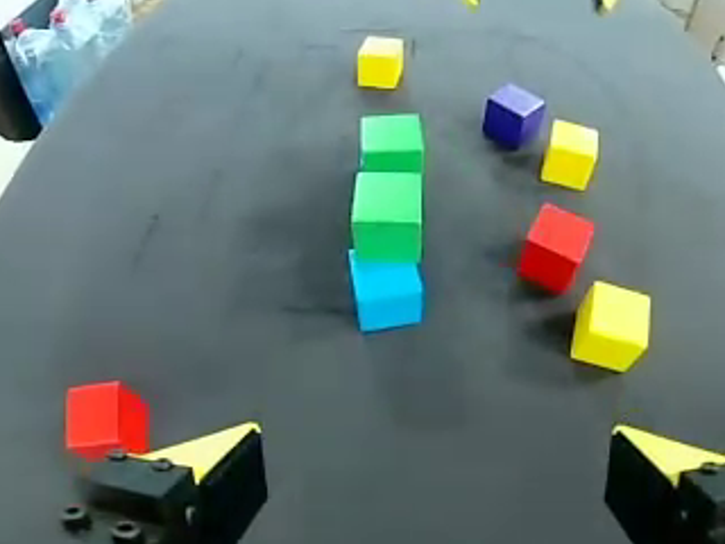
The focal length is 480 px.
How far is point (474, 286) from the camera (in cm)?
25.5
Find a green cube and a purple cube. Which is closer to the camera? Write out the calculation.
Green cube: pixel (384, 198), depth: about 20.8 cm
Purple cube: pixel (515, 112), depth: about 30.2 cm
Comparison: 20.8 < 30.2
Answer: green cube
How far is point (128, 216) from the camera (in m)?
0.27
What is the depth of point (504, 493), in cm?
19.0
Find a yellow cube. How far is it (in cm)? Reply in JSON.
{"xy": [610, 327], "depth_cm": 21.0}
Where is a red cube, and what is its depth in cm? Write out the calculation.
Position in the image: (556, 248)
Edges: (536, 284), (572, 213)
Span in the image = sqrt((572 - 536)^2 + (284 - 213)^2) = 80 px
True span: about 4.3 cm
Distance from the camera = focal length * true span / span in the image = 480 * 4.3 / 80 = 25.8 cm
